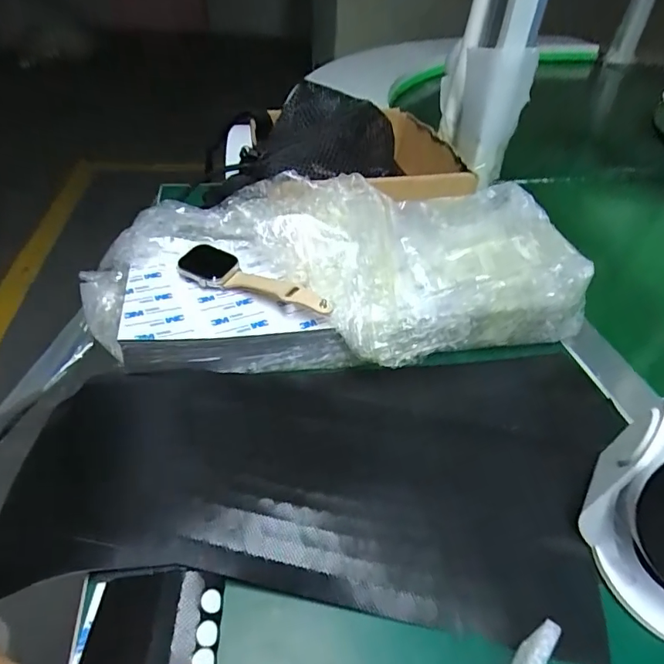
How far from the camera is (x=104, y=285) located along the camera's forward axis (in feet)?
1.199

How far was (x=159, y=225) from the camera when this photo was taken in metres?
0.389

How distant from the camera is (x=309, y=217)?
372 mm

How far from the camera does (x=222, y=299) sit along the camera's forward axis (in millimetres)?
347

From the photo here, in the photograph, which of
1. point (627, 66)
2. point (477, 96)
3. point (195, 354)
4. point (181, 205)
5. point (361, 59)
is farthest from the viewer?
point (627, 66)

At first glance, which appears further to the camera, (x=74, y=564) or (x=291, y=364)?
(x=291, y=364)

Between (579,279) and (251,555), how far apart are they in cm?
29.0

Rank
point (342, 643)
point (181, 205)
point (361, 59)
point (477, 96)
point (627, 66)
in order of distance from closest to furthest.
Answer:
point (342, 643) < point (181, 205) < point (477, 96) < point (361, 59) < point (627, 66)

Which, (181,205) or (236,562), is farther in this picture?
(181,205)

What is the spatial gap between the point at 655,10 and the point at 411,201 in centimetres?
159.3

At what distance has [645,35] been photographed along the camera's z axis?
147.2cm

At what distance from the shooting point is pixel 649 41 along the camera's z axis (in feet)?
4.877

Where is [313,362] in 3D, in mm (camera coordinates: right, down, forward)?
(-13, 23, 343)

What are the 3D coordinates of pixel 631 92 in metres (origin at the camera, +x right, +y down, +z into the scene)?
(1.052, -0.843, 1.622)

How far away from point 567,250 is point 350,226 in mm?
166

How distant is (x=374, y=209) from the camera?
0.363 m

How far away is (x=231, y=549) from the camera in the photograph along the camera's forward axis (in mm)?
234

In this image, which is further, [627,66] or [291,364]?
[627,66]

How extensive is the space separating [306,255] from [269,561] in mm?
215

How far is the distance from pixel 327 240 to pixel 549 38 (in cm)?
154.8

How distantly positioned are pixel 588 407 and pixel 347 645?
22.5 centimetres

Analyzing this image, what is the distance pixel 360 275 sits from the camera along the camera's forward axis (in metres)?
0.331

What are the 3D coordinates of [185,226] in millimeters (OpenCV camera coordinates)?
(-121, -87, 383)
